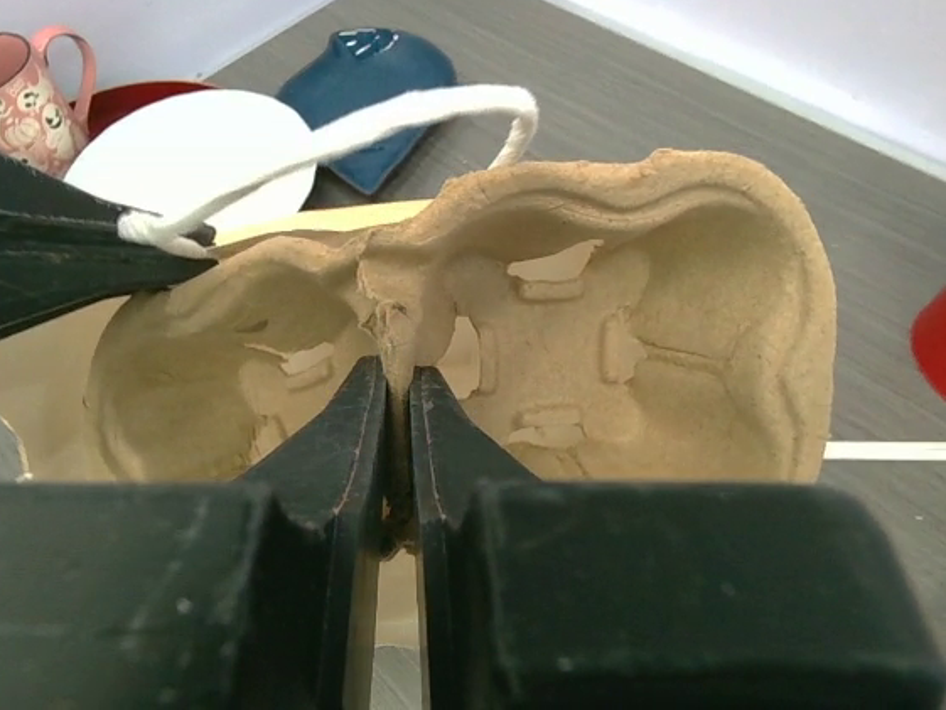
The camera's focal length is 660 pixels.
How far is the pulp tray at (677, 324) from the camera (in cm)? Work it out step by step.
Real span ≈ 17.2 cm
Opposite edges: (117, 314), (835, 316)
Apparent span = √((835 − 117)² + (316 − 314)²) = 718 px
Distance from the camera = focal length × real span / apparent span = 660 × 17.2 / 718 = 15.8 cm
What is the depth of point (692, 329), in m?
0.16
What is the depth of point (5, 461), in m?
0.45
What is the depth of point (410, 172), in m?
0.56
